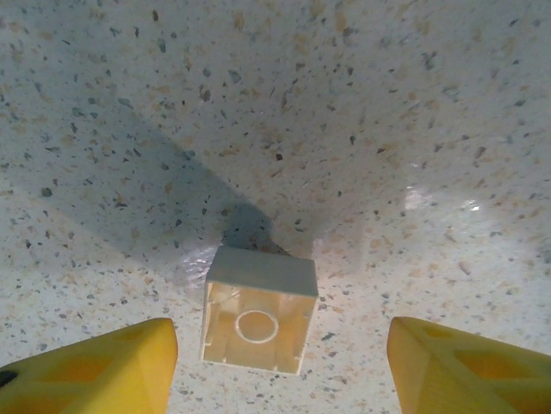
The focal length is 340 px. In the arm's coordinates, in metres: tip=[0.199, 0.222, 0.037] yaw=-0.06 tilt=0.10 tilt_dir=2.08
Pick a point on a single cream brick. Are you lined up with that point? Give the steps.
Single cream brick: pixel (258, 321)
Spot straight below the gripper: (282, 324)
Error right in the picture ≈ -0.007 m
Error up in the picture ≈ 0.001 m
Picture right, in the arm's axes = (cos(yaw), sin(yaw)) = (cos(-0.06), sin(-0.06)) = (0.998, -0.060)
Picture up, in the arm's axes = (-sin(yaw), cos(yaw)) = (0.060, 0.998)
Move = error right × picture right + error up × picture up = -0.007 × (0.998, -0.060) + 0.001 × (0.060, 0.998) = (-0.007, 0.001) m
Goal = tip + move = (0.199, 0.222) + (-0.007, 0.001) = (0.192, 0.223) m
Distance to move = √((-0.007)² + 0.001²) = 0.007 m
Lined up (within 0.02 m)? 0.007 < 0.02, so yes
